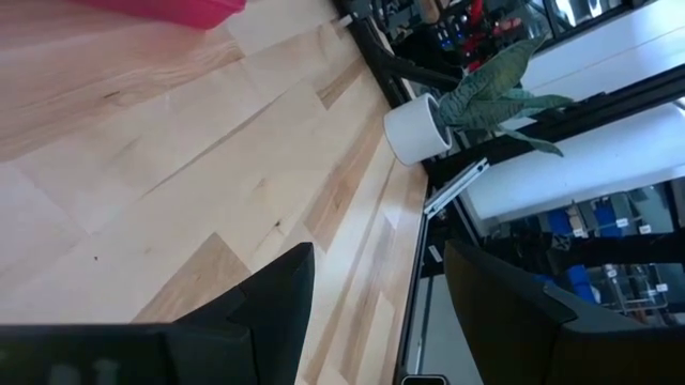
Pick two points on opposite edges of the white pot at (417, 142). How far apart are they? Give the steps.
True size ≈ 9.2 cm
Edges: (404, 103), (427, 157)
Size in pixels = √((427 − 404)² + (157 − 103)²) = 59 px
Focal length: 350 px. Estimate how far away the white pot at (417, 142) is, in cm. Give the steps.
Depth = focal length × true size ÷ size in pixels = 350 × 9.2 ÷ 59 = 54.6 cm
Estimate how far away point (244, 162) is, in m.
0.270
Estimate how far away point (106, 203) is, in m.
0.177
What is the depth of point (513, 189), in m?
4.269
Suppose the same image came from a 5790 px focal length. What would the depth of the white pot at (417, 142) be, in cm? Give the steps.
Depth = focal length × true size ÷ size in pixels = 5790 × 9.2 ÷ 59 = 902.8 cm
